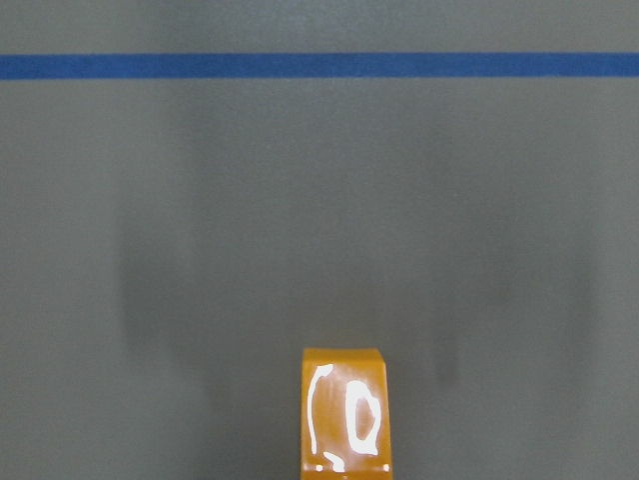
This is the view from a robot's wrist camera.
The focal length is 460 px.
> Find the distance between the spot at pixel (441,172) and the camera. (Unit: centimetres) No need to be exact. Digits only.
19
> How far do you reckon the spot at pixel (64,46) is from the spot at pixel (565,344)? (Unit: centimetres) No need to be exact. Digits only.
24
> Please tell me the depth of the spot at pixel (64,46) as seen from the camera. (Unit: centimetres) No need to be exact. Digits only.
19
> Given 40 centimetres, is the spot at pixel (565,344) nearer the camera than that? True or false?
True
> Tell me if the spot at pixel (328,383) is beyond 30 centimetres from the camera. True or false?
False
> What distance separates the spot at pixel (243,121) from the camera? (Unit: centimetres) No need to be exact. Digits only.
19
